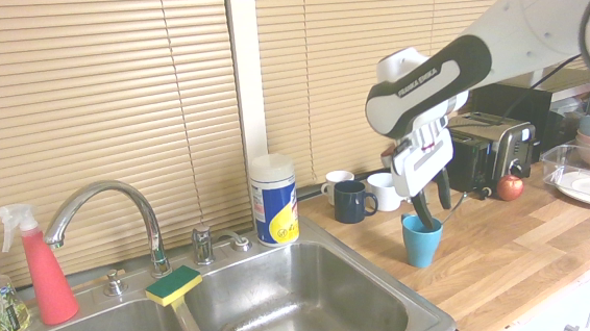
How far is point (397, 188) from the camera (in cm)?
78.9
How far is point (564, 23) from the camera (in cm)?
42.8
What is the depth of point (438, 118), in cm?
70.0
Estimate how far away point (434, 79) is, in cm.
56.6
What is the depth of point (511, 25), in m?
0.478
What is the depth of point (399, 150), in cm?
77.6
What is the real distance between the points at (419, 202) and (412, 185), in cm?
6.1
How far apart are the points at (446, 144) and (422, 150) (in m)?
0.102
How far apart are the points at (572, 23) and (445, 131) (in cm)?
43.4
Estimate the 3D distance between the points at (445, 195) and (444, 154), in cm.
8.9
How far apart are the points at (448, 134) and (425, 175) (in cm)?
12.4
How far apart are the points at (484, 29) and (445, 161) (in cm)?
40.0
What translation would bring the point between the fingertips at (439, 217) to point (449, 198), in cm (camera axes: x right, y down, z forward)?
2.6, -3.9, 1.1
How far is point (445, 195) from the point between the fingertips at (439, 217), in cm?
5.1
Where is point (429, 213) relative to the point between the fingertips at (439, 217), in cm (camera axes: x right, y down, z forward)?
-3.6, -1.0, -4.6
